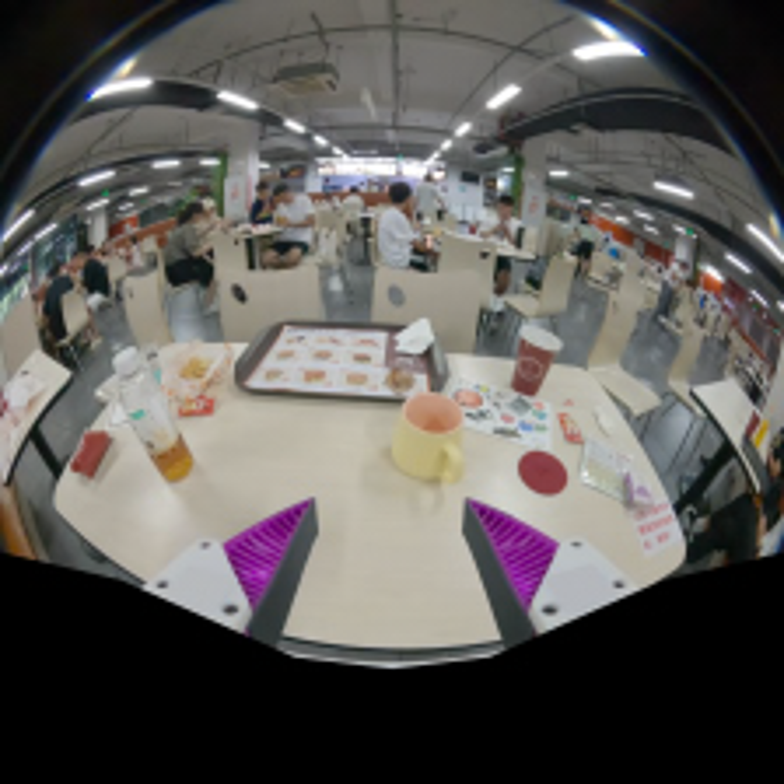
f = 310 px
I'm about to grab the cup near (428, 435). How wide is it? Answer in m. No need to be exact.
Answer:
0.08 meters
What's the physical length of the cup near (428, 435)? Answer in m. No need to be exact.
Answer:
0.12 meters
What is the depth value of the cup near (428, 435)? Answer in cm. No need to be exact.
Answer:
37 centimeters
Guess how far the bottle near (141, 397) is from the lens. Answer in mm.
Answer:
279 millimeters
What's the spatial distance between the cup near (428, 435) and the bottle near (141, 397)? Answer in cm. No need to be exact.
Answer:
37 centimeters
